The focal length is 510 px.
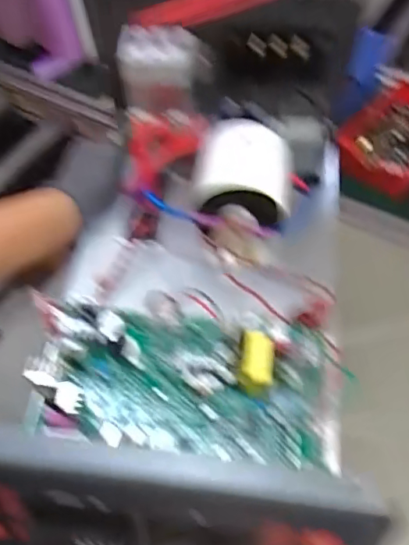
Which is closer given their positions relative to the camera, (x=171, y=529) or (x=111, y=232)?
(x=171, y=529)

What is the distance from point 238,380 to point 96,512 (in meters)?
0.154

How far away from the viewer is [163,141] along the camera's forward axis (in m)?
0.480

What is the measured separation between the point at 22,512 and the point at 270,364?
0.182 meters

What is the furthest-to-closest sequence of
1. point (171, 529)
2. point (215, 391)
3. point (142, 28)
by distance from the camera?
point (142, 28)
point (215, 391)
point (171, 529)

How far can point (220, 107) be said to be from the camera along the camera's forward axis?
49.2 cm

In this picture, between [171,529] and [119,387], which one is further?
[119,387]

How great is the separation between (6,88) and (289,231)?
0.871 meters

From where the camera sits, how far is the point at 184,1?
0.429 metres

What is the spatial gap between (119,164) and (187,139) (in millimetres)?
81

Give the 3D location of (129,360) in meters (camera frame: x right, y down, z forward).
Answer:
(-0.057, 0.068, 0.380)

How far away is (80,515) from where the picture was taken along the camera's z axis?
0.802 feet

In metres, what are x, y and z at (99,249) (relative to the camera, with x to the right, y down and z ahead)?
(-0.099, -0.020, 0.480)

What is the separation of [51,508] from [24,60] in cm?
103.7

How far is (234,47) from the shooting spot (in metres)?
0.485

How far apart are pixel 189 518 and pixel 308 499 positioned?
0.057 meters

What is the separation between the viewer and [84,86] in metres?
1.004

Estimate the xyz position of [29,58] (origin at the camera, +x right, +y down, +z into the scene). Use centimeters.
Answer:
(-35.7, -42.6, 107.8)

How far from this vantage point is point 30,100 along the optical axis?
3.503 ft

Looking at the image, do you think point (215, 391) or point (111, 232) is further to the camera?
point (111, 232)

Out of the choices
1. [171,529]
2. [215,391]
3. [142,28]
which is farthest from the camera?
[142,28]

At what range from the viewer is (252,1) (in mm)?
447

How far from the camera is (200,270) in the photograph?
47.4cm
